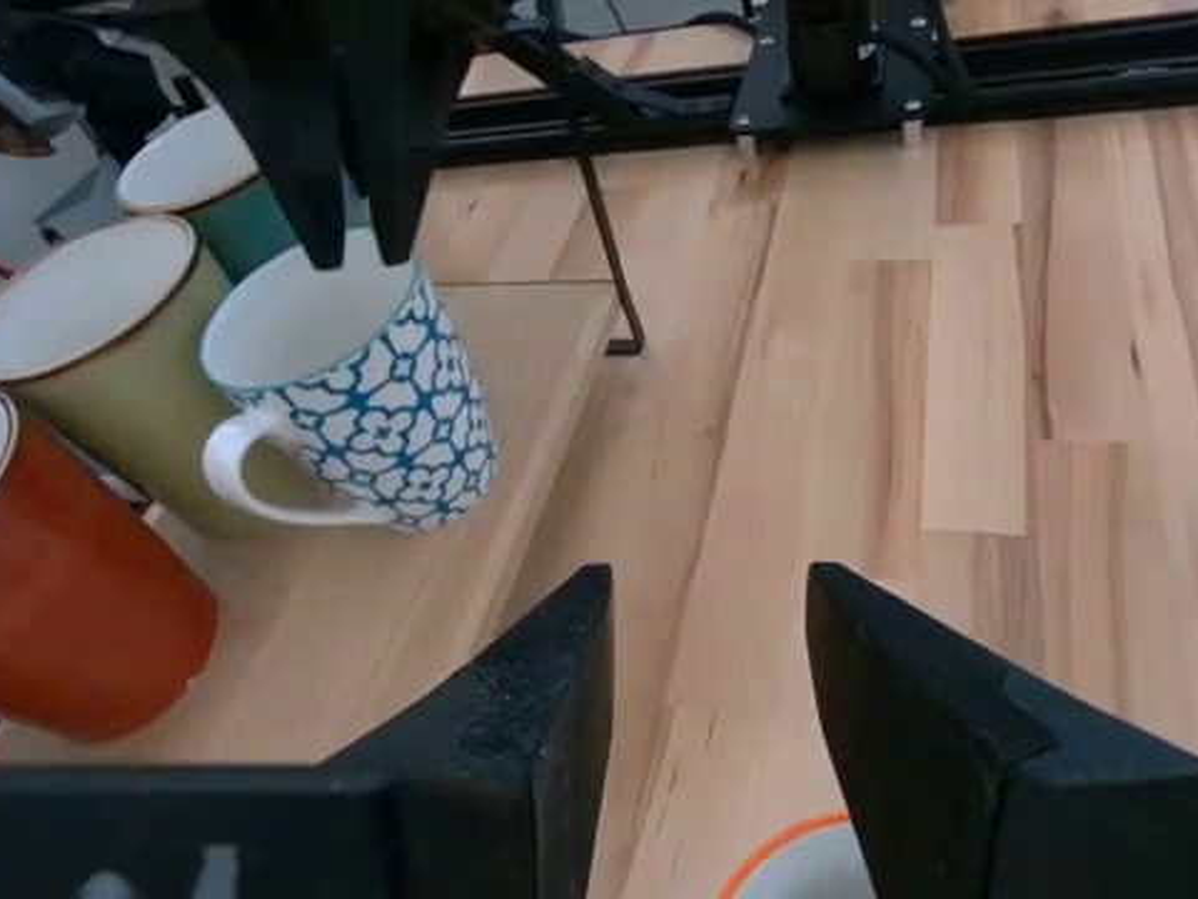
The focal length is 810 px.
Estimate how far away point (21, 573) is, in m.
0.256
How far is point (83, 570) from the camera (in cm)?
27.6
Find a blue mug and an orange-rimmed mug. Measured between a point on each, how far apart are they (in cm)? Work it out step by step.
Blue mug: at (330, 348), depth ≈ 27.0 cm
Orange-rimmed mug: at (31, 610), depth ≈ 26.1 cm
Difference in the image plane ≈ 12.8 cm
Depth difference = 27.0 - 26.1 = 0.9 cm
Total distance = √(difference in the image plane² + depth difference²) = √(12.8² + 0.9²) = 12.8 cm
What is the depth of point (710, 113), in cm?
55.3
